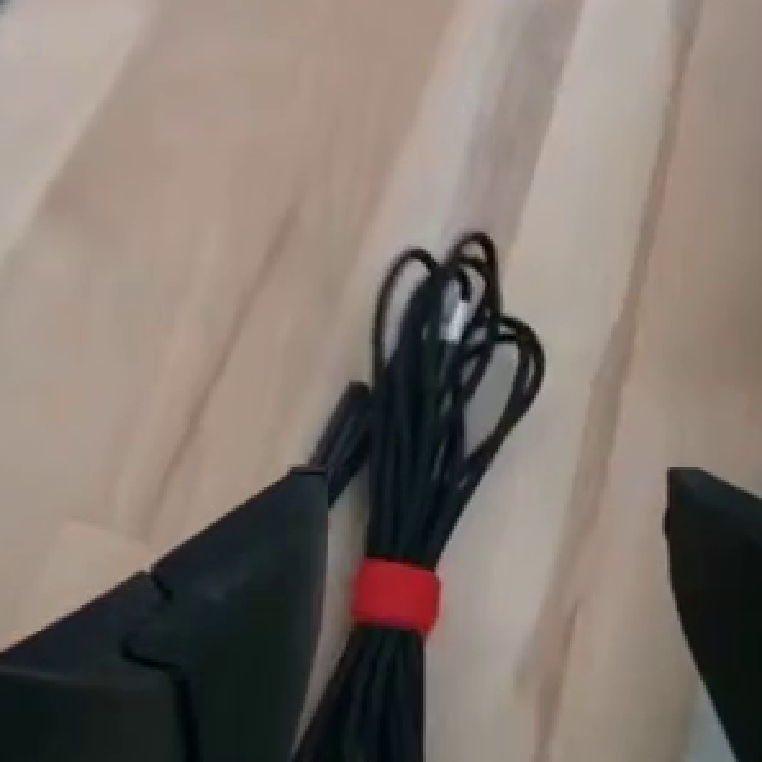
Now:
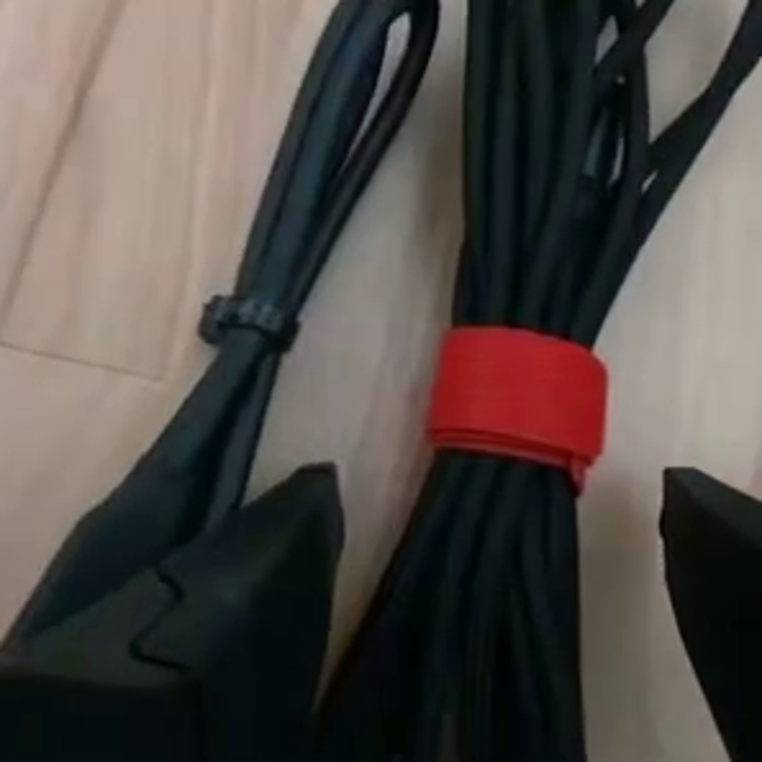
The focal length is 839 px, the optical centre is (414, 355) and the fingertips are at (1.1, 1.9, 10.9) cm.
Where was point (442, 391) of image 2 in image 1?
[359, 592]
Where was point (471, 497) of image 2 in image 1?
[362, 647]
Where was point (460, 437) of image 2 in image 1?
[366, 618]
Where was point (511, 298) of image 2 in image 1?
[397, 549]
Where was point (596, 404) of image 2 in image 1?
[434, 599]
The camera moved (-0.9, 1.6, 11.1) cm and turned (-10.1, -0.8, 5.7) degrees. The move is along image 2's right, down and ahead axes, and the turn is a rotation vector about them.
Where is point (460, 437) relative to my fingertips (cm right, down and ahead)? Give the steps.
Match in image 1: (366, 618)
Lens distortion: small
Without the rotation = (366, 618) rotated by (10.1, 0.8, -5.7) degrees = (398, 465)
Parallax in x = 398 - 460 = -62 px
Pixels from centre = 398 - 414 = -16 px
Depth = (focal length · move right - pixels from centre · move ahead) / parallax = (839 · (-0.9) - (-16) · 11.1) / (-62) = (-755.1 - (-177.6)) / (-62) = -577.5 / (-62) = 9.3 cm
Right of the camera = (x - centre x) · depth / focal length = (460 - 414) · 9.3 / 839 = 0.5 cm
Down from the camera = (y - centre y) · depth / focal length = (437 - 355) · 9.3 / 839 = 0.9 cm
Offset = (right, down, depth) - fingertips = (0.5, 0.9, 9.3) - (1.1, 1.9, 10.9) = (-0.6, -1.0, -1.6) cm
If I closed now, would that point be between the fingertips? maybe
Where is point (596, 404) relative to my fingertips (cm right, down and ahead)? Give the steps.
Match in image 1: (434, 599)
Lens distortion: small
Without the rotation = (434, 599) rotated by (10.1, 0.8, -5.7) degrees = (461, 442)
Parallax in x = 461 - 596 = -135 px
Pixels from centre = 461 - 414 = 47 px
Depth = (focal length · move right - pixels from centre · move ahead) / parallax = (839 · (-0.9) - 47 · 11.1) / (-135) = (-755.1 - 521.7) / (-135) = -1276.8 / (-135) = 9.5 cm
Right of the camera = (x - centre x) · depth / focal length = (596 - 414) · 9.5 / 839 = 2.1 cm
Down from the camera = (y - centre y) · depth / focal length = (404 - 355) · 9.5 / 839 = 0.6 cm
Offset = (right, down, depth) - fingertips = (2.1, 0.6, 9.5) - (1.1, 1.9, 10.9) = (1.0, -1.3, -1.4) cm
If I closed now, would that point be between the fingertips? maybe
